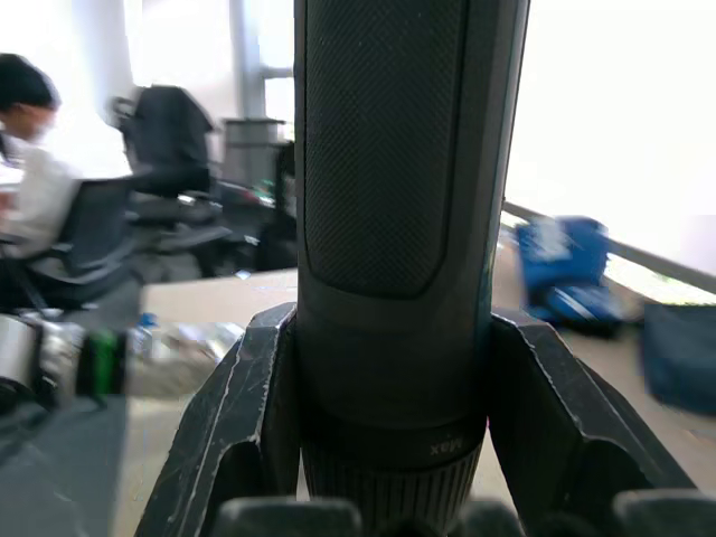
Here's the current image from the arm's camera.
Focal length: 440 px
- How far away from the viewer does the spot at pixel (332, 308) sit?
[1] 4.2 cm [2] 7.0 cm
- [2]
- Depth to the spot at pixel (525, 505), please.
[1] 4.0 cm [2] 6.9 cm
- [2]
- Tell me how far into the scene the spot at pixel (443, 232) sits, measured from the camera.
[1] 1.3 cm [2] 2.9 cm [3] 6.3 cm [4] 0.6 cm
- [3]
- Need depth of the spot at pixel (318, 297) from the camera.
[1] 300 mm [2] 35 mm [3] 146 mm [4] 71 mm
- [4]
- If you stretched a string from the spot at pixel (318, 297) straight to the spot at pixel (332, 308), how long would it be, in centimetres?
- 0.3 cm
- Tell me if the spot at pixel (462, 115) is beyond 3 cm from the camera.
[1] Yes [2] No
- [1]
